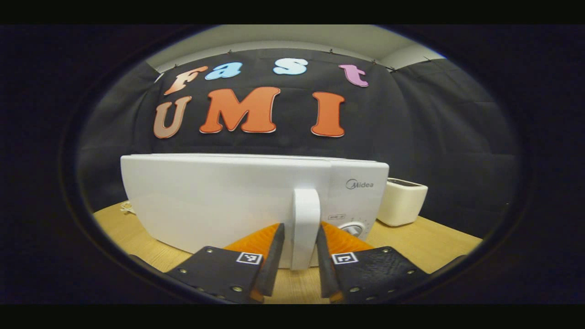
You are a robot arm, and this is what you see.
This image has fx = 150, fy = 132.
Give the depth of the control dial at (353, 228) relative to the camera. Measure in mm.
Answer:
146 mm
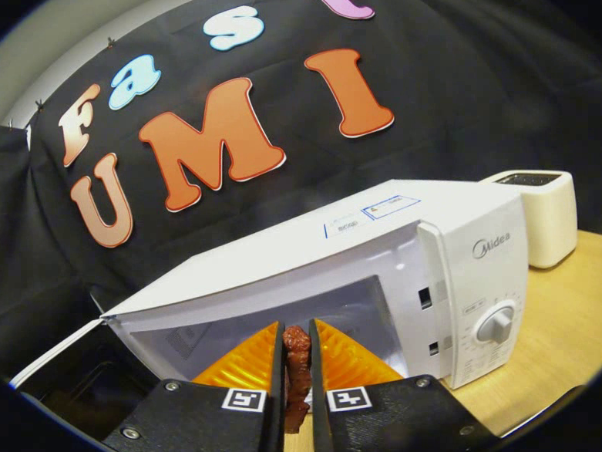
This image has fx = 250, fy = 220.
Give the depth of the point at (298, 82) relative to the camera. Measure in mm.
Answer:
507 mm
